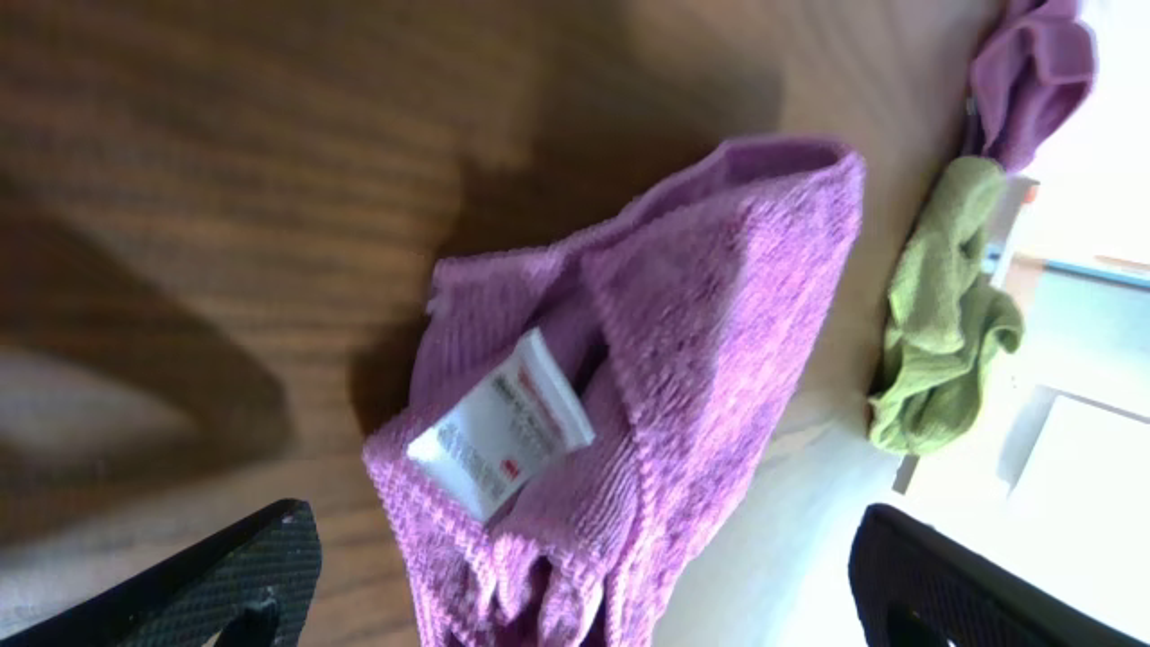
> What is the position of the white tag in inches, measured from the camera along the axes x right, y down, z forward?
(-0.5, 0.7, 4.2)
